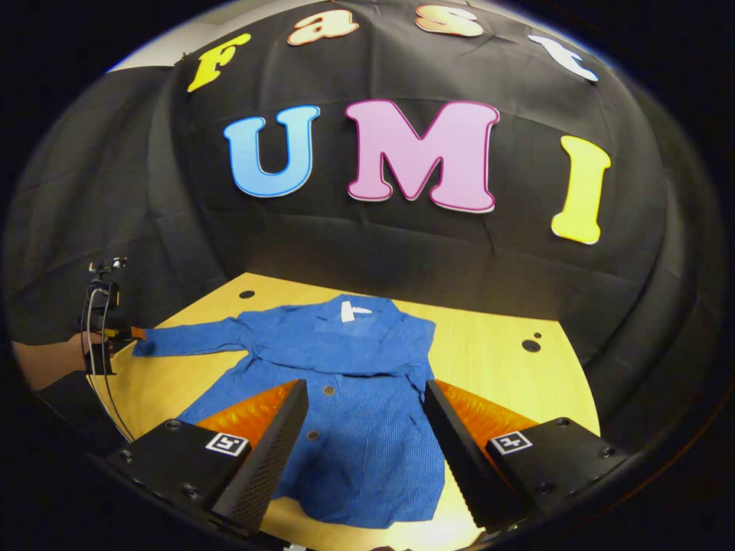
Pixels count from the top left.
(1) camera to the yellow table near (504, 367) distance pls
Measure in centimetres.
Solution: 43.1 cm
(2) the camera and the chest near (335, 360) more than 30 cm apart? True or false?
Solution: true
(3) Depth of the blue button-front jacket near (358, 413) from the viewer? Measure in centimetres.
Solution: 33.1 cm
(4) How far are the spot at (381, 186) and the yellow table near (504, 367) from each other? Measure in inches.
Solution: 21.4 in
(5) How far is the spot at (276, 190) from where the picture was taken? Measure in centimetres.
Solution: 62.5 cm
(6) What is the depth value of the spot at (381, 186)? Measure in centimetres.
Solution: 54.6 cm
